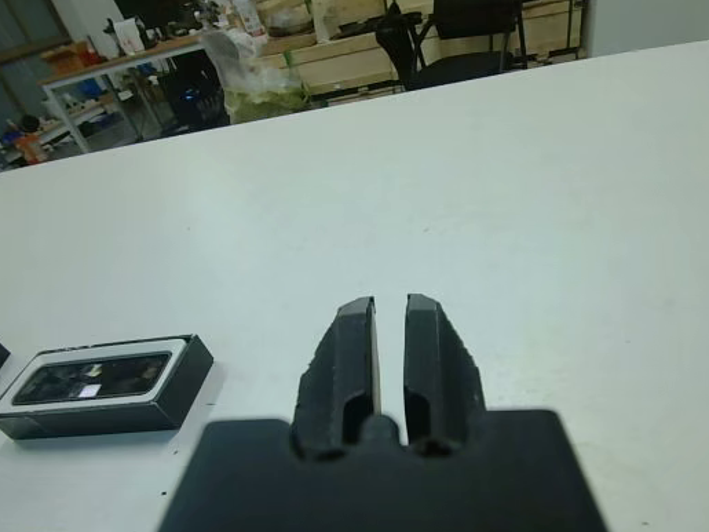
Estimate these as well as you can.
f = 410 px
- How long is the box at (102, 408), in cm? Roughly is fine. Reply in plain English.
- Taking its longest dimension, the box at (102, 408) measures about 11 cm.
